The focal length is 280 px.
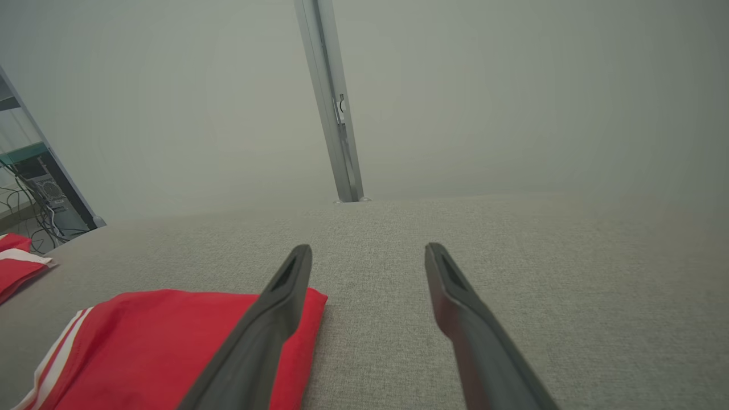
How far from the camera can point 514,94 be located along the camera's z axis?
562 mm

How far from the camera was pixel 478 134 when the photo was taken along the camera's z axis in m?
0.61

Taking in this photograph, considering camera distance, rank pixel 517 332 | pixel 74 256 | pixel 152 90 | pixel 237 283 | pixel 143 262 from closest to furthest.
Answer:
pixel 517 332, pixel 237 283, pixel 143 262, pixel 74 256, pixel 152 90

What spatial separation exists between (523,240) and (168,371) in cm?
33.2

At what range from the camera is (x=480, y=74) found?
558mm

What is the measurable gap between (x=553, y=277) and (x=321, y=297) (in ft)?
0.68

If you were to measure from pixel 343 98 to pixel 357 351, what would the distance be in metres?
0.58

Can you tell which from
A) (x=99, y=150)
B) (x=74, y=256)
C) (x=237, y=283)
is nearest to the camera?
(x=237, y=283)

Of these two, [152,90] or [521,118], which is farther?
[152,90]

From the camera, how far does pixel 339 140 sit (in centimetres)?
69.2

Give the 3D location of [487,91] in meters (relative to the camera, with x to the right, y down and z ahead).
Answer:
(0.253, -0.280, 0.570)

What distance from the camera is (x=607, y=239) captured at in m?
0.29

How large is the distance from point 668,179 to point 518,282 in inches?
24.91

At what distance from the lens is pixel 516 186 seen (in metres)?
0.66

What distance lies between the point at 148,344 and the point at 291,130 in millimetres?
591

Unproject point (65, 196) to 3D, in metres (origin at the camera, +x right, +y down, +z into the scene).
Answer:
(-1.419, -0.151, 1.279)

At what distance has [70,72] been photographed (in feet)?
2.36

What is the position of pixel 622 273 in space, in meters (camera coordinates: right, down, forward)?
(0.230, 0.041, 0.242)

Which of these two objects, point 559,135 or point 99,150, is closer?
point 559,135

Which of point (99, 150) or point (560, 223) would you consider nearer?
point (560, 223)

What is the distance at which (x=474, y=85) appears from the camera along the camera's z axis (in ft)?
1.87

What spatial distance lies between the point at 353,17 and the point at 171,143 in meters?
0.60

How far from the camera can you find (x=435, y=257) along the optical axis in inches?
3.82
